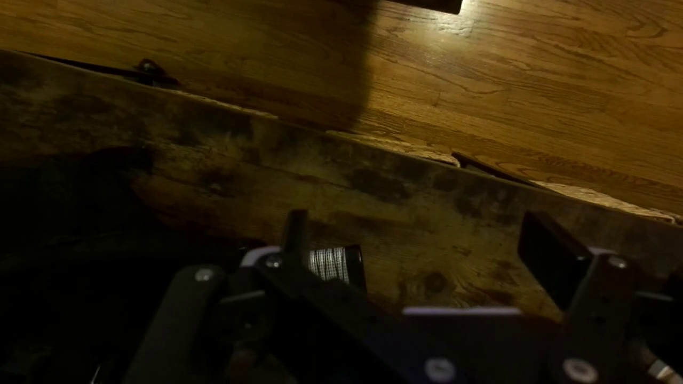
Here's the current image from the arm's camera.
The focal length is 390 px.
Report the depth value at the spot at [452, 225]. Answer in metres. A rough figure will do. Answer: 0.44
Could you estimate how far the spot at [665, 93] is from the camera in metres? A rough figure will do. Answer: 1.16
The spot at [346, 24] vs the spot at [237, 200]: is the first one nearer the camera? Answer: No.
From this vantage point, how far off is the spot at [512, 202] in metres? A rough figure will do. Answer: 0.43
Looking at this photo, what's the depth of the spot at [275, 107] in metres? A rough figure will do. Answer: 1.19
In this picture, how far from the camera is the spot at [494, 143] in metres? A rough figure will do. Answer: 1.19
